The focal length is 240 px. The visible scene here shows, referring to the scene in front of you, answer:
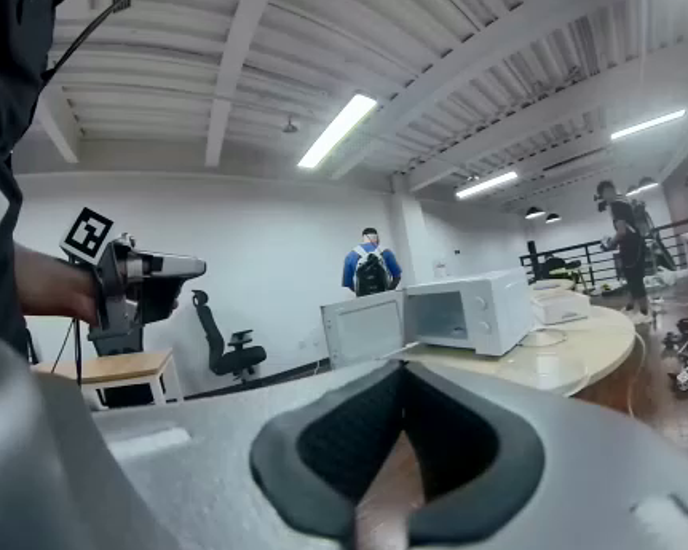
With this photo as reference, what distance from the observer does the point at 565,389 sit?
34.0 centimetres

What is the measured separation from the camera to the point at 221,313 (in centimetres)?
271.4

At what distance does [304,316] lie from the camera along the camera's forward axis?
315.0cm

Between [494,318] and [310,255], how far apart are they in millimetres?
2842

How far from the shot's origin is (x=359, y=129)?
2557 mm

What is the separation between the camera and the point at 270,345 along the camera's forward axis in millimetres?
2923

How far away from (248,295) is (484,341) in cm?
272.7

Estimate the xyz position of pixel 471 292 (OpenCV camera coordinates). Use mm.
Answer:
(364, 58, 630)

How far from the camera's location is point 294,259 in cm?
316.5

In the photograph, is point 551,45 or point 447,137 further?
point 447,137

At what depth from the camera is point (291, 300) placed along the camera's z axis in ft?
10.178

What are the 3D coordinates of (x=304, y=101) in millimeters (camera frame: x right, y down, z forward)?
(-474, -1689, 2070)

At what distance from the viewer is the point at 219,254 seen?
2769mm

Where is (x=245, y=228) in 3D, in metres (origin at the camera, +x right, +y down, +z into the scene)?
(-1.217, -0.536, 2.912)

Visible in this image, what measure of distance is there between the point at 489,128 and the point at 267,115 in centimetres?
276.5

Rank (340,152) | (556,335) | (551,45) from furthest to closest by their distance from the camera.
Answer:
(340,152) → (551,45) → (556,335)

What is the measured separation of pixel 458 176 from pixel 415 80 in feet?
9.255

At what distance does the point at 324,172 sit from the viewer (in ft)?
11.099

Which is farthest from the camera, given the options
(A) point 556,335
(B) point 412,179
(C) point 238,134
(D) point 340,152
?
(B) point 412,179

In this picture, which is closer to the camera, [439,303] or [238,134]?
[439,303]

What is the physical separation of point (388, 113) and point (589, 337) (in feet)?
8.284

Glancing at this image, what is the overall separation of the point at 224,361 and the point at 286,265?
1.333 metres

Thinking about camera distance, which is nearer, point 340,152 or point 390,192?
point 340,152
